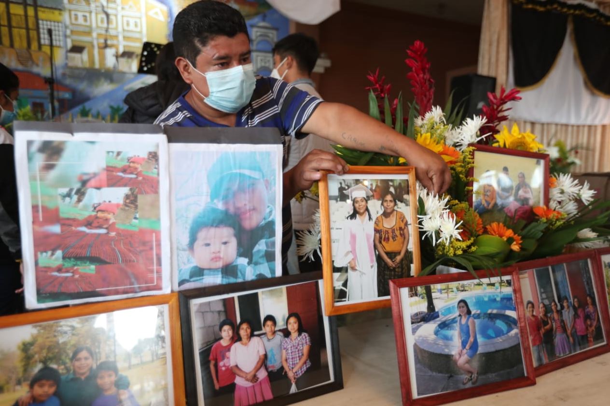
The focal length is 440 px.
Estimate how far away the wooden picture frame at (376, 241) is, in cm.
81.3
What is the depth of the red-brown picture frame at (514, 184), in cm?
107.5
